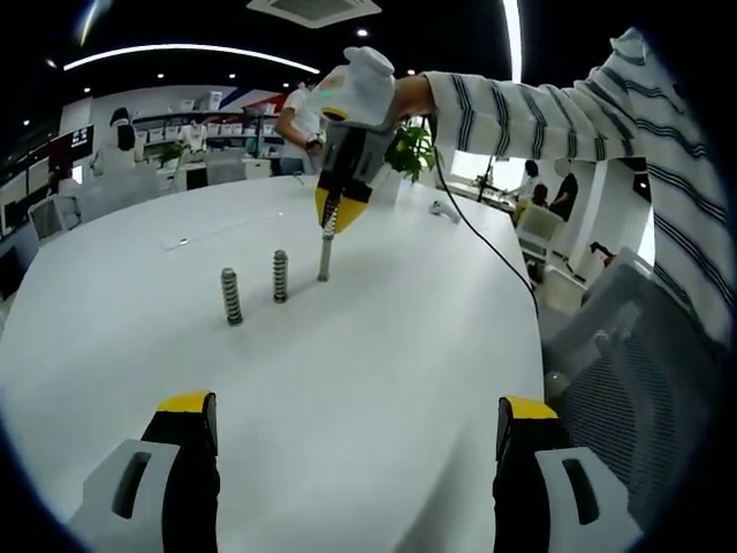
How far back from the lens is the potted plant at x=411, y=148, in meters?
0.707 meters
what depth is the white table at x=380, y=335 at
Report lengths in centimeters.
24.4 centimeters
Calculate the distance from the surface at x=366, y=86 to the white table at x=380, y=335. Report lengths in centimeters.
23.7 centimeters
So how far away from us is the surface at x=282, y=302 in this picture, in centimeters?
26.5 centimeters
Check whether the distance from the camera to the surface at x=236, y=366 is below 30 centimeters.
yep
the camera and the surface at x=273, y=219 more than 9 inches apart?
yep
